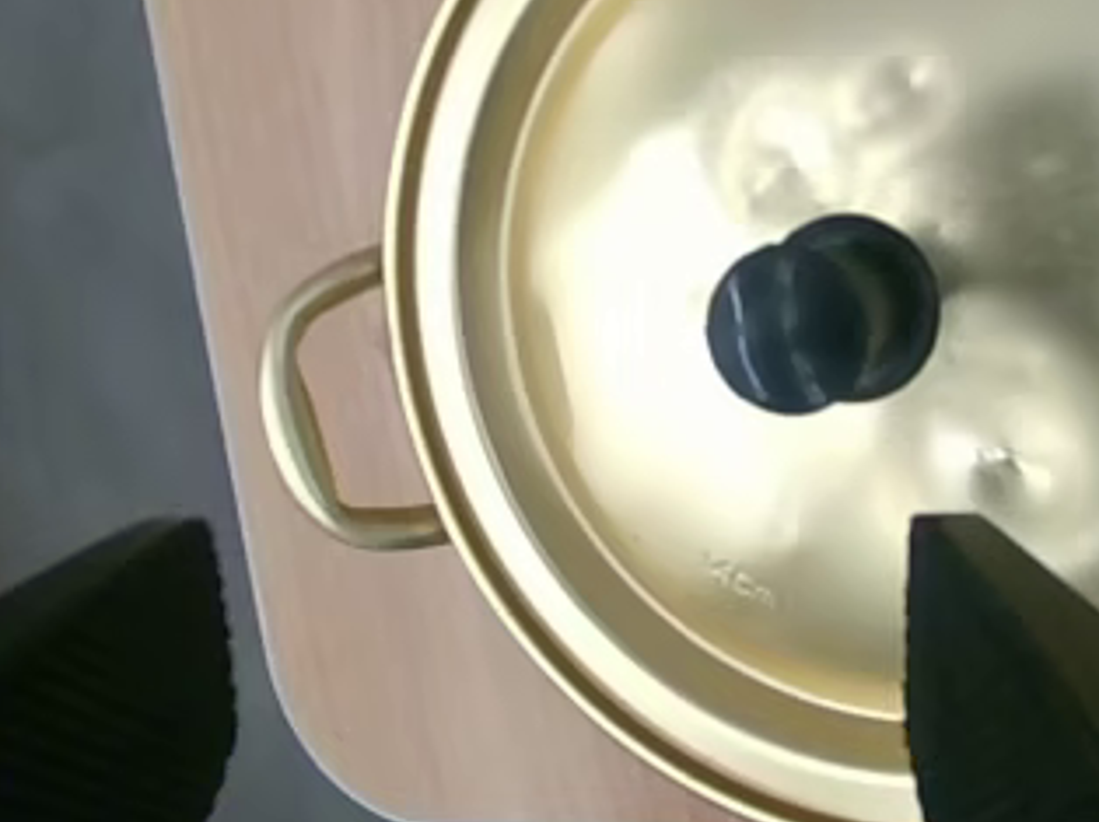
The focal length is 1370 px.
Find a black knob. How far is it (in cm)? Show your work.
Location: (824, 323)
Endpoints: (709, 338), (935, 291)
Span in the image = √((935 − 709)² + (338 − 291)²) = 231 px
Actual span ≈ 3.2 cm
Depth = focal length × actual span / span in the image = 1370 × 3.2 / 231 = 19.0 cm
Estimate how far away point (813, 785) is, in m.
0.210
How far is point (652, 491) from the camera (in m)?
0.228
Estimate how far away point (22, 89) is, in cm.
143.7
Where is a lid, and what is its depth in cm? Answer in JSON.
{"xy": [932, 264], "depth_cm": 20.1}
